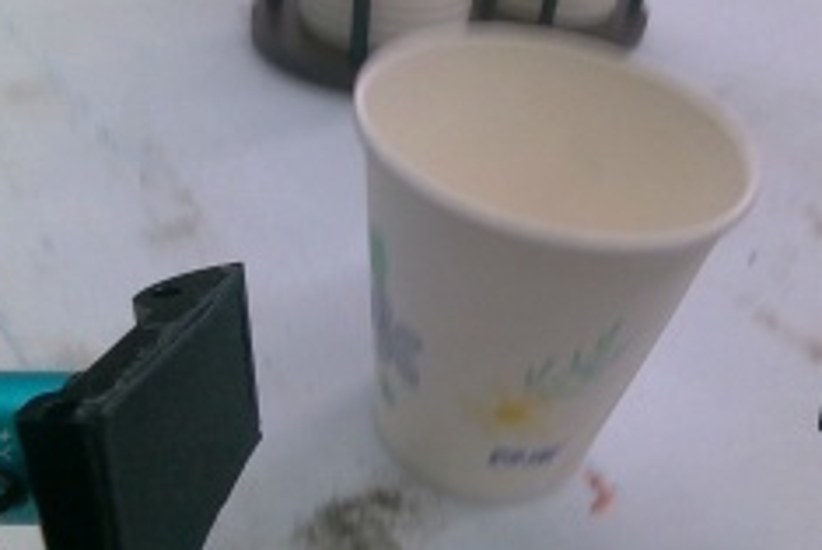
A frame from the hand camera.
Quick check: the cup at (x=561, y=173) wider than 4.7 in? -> No.
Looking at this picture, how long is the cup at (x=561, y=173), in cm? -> Approximately 9.4 cm.
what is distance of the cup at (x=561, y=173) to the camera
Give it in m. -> Approximately 0.169 m.
